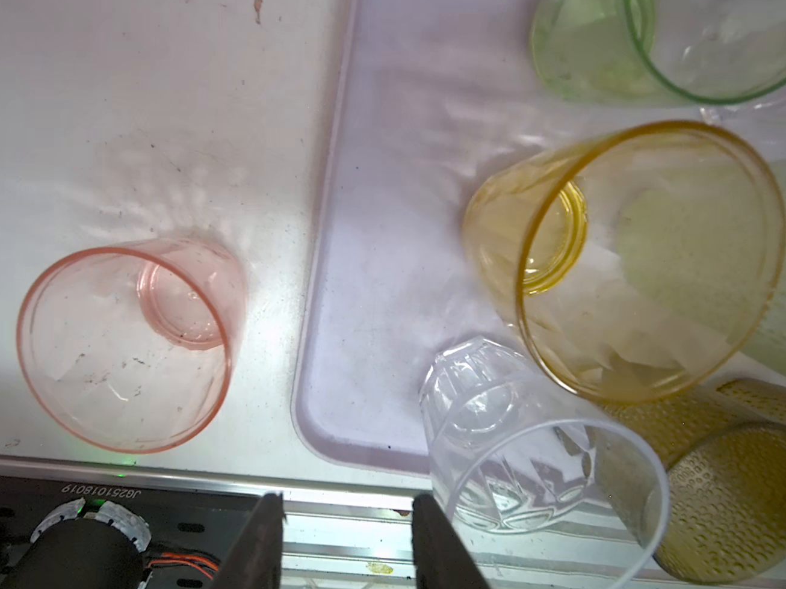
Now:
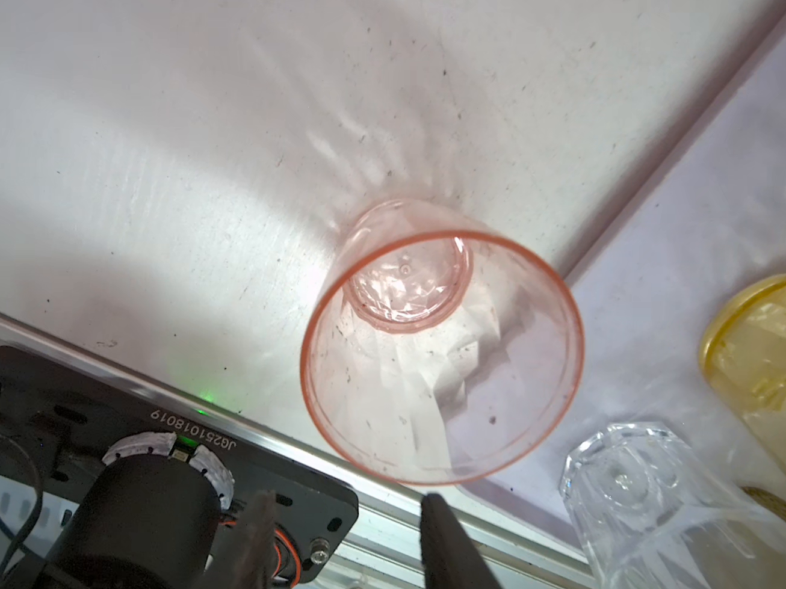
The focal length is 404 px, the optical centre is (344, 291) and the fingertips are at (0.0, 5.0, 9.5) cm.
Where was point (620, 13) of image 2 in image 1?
[250, 53]
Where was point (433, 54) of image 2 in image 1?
[138, 137]
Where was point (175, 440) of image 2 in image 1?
[84, 504]
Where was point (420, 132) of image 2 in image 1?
[158, 192]
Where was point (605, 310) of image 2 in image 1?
[370, 262]
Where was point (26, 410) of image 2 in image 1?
out of view
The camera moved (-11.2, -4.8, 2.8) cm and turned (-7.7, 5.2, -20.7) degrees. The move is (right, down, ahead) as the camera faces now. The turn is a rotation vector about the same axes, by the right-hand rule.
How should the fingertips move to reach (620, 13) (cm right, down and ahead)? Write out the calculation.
Match in image 1: (250, 53)
Lens distortion: small
Without the rotation = (250, 53) rotated by (7.7, -5.2, 20.7) degrees = (312, -59)
Parallax in x = 312 - 620 = -308 px
Pixels from centre = 312 - 344 = -32 px
Depth = (focal length * move right - pixels from centre * move ahead) / parallax = (404 * (-11.2) - (-32) * 2.8) / (-308) = (-4524.8 - (-89.6)) / (-308) = -4435.2 / (-308) = 14.4 cm
Right of the camera ≈ 9.9 cm
Down from the camera ≈ -9.3 cm
Offset = (right, down, depth) - fingertips = (9.9, -9.3, 14.4) - (0.0, 5.0, 9.5) = (9.9, -14.3, 4.9) cm
Between the fingers? no
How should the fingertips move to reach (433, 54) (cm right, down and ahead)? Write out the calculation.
Match in image 1: (138, 137)
Lens distortion: small
Without the rotation = (138, 137) rotated by (7.7, -5.2, 20.7) degrees = (160, -18)
Parallax in x = 160 - 433 = -273 px
Pixels from centre = 160 - 344 = -184 px
Depth = (focal length * move right - pixels from centre * move ahead) / parallax = (404 * (-11.2) - (-184) * 2.8) / (-273) = (-4524.8 - (-515.2)) / (-273) = -4009.6 / (-273) = 14.7 cm
Right of the camera ≈ 3.3 cm
Down from the camera ≈ -8.1 cm
Offset = (right, down, depth) - fingertips = (3.3, -8.1, 14.7) - (0.0, 5.0, 9.5) = (3.3, -13.1, 5.2) cm
Between the fingers? no
